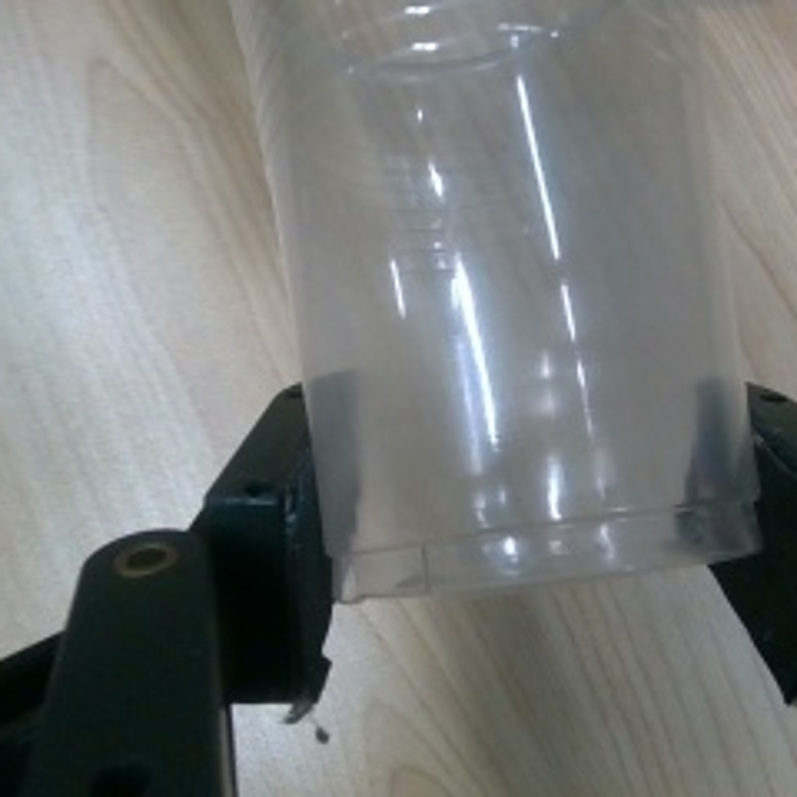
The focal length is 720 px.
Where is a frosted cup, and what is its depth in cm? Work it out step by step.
Position in the image: (483, 124)
Opposite edges: (297, 305), (715, 249)
Span in pixels = √((715 − 297)² + (305 − 249)²) = 422 px
Physical span ≈ 4.8 cm
Depth = focal length × physical span / span in pixels = 720 × 4.8 / 422 = 8.2 cm
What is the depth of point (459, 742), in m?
0.159
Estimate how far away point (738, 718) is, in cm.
16.4
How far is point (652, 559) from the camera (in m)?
0.076
